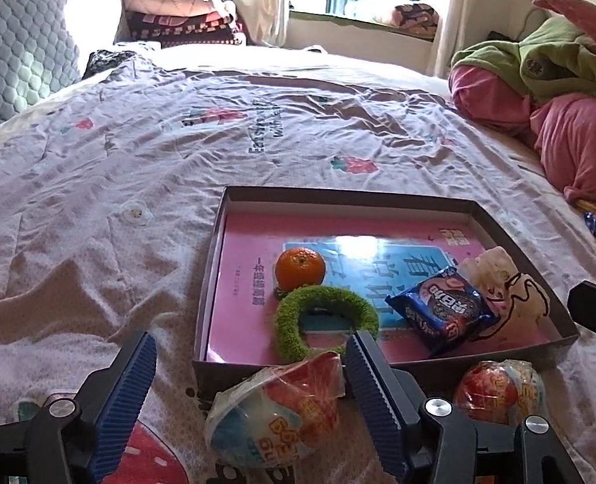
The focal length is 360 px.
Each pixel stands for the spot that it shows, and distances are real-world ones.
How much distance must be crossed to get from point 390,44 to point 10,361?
3.11m

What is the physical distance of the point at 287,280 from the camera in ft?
0.88

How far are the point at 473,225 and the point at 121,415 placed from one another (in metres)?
0.42

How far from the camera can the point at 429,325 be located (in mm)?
233

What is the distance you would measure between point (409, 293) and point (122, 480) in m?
0.22

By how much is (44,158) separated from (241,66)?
0.76 m

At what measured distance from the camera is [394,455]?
69mm

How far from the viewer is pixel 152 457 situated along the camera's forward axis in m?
0.15

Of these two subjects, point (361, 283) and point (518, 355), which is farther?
point (361, 283)

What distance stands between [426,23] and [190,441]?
10.629 feet

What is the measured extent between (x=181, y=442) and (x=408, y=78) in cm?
137.6

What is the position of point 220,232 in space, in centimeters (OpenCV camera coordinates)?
(-7.0, -0.8, 31.8)

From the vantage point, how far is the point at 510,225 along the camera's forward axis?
422 millimetres

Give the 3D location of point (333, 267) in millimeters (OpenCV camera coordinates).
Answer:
(32, 23, 319)

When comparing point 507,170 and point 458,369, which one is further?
point 507,170

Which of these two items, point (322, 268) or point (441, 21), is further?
point (441, 21)

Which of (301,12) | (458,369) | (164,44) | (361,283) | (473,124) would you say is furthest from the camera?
(301,12)

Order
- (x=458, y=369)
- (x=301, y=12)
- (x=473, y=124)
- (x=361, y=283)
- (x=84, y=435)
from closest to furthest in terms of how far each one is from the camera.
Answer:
(x=84, y=435)
(x=458, y=369)
(x=361, y=283)
(x=473, y=124)
(x=301, y=12)

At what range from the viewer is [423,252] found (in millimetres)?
352

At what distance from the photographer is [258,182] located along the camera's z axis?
44.1 centimetres

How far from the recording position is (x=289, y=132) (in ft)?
1.90

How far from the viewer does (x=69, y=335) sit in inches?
8.71

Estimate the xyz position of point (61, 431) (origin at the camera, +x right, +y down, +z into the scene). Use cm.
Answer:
(-4.9, 4.1, 5.6)
